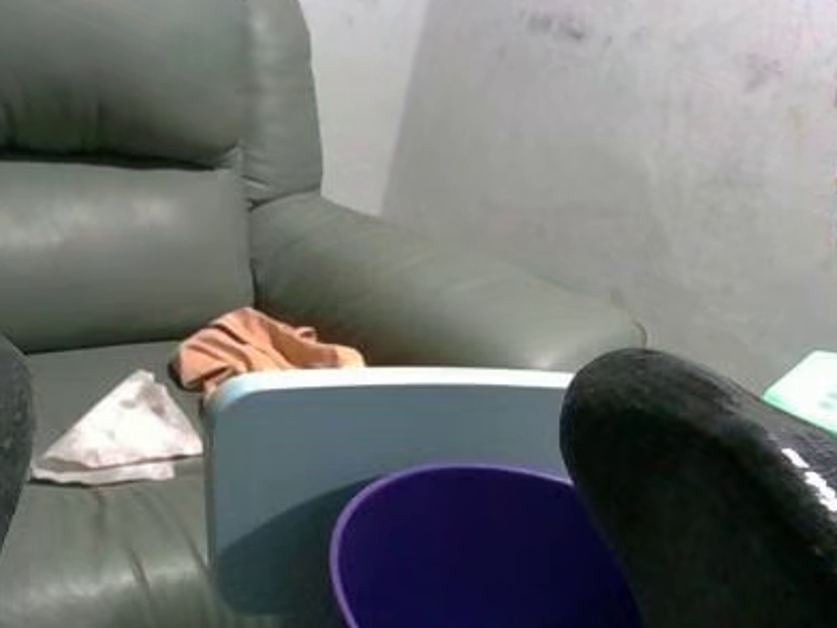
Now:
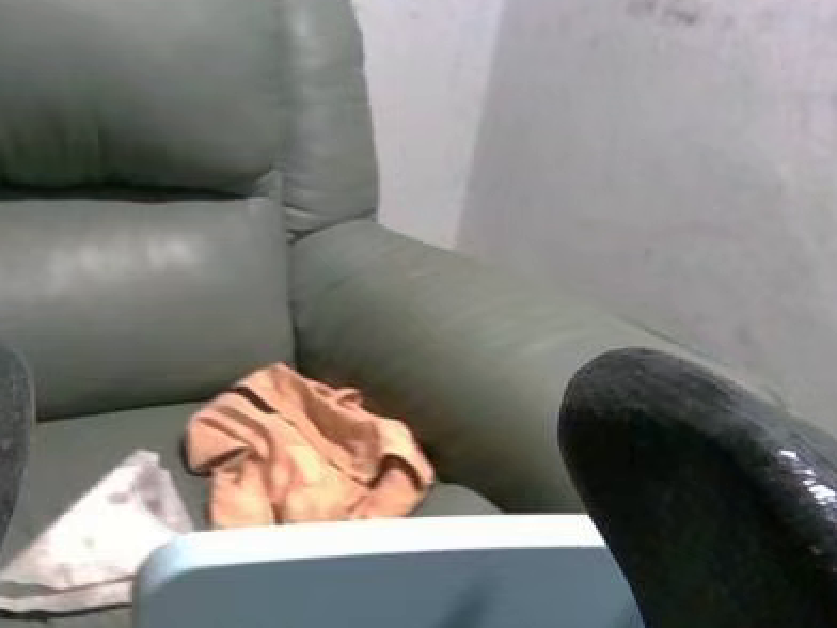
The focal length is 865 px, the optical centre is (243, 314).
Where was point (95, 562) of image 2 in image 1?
[117, 449]
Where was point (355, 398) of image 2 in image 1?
[312, 334]
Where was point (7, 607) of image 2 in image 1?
[53, 478]
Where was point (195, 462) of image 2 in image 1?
[187, 379]
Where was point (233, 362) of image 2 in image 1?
[205, 306]
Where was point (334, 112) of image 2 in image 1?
[287, 99]
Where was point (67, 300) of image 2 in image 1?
[70, 247]
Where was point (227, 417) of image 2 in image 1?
[210, 345]
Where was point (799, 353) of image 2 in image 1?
[658, 308]
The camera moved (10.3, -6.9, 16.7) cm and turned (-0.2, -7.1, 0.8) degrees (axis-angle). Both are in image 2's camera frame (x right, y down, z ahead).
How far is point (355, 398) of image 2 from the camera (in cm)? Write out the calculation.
In image 1: (312, 334)
Lens distortion: small
Without the rotation = (312, 334) rotated by (0.2, 7.1, -0.8) degrees = (422, 330)
Disparity in y = 330 − 398 = -68 px
Pixels from centre = 330 − 314 = 16 px
Depth = (focal length × move down − pixels from centre × move ahead) / disparity = (865 × (-6.9) − 16 × 16.7) / (-68) = (-5968.5 − 267.2) / (-68) = -6235.7 / (-68) = 91.7 cm
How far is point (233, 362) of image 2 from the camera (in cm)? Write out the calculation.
In image 1: (205, 306)
Lens distortion: small
Without the rotation = (205, 306) rotated by (0.2, 7.1, -0.8) degrees = (312, 303)
Disparity in x = 312 − 233 = 79 px
Pixels from centre = 312 − 243 = 69 px
Depth = (focal length × move right − pixels from centre × move ahead) / disparity = (865 × 10.3 − 69 × 16.7) / 79 = (8909.5 − 1152.3) / 79 = 7757.2 / 79 = 98.2 cm
